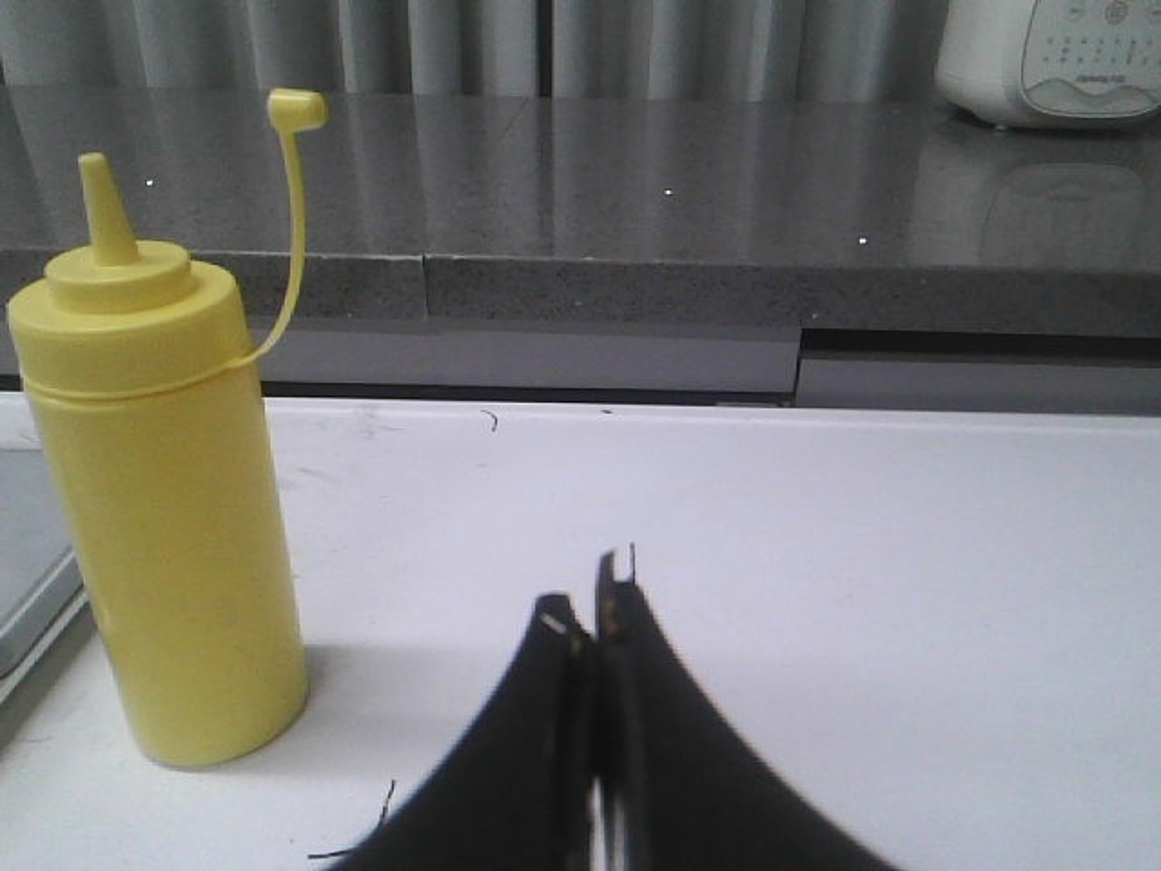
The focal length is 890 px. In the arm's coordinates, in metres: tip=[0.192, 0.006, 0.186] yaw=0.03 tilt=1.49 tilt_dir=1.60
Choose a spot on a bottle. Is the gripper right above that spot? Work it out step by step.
Bottle: at (173, 519)
Spot straight below the gripper: below the image
Gap right in the image ≈ -0.124 m
Gap up in the image ≈ 0.134 m
Image right, in the arm's axes = (cos(yaw), sin(yaw)) = (cos(0.03), sin(0.03)) = (1.000, 0.030)
Image up, in the arm's axes = (-sin(yaw), cos(yaw)) = (-0.030, 1.000)
Move = gap right · image right + gap up · image up = -0.124 · (1.000, 0.030) + 0.134 · (-0.030, 1.000) = (-0.128, 0.130) m
Target = tip + move = (0.192, 0.006) + (-0.128, 0.130) = (0.064, 0.136) m
Distance to move = √((-0.128)² + 0.130²) = 0.182 m
Lined up (within 0.02 m)? 0.182 ≥ 0.02, so no
